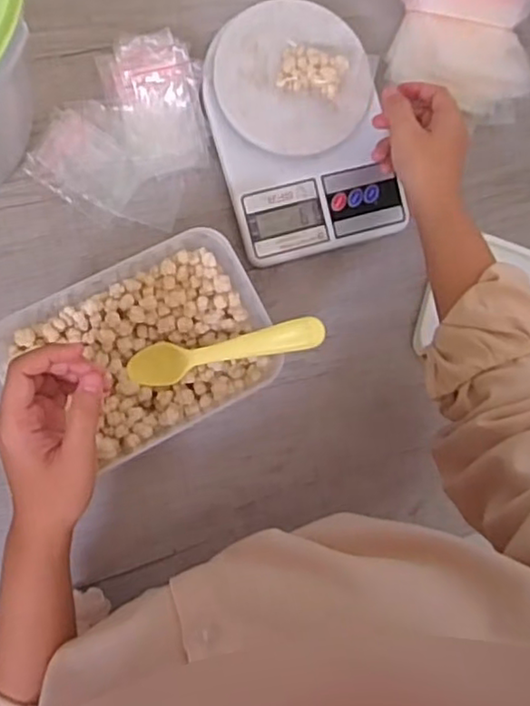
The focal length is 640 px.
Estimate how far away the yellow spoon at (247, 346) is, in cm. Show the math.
Edges: (127, 372), (325, 336)
Actual span across the view ~ 14.7 cm
Apparent span = sqrt((325 - 127)**2 + (372 - 336)**2) = 201 px
Distance = focal length * actual span / apparent span = 640 * 14.7 / 201 = 46.8 cm
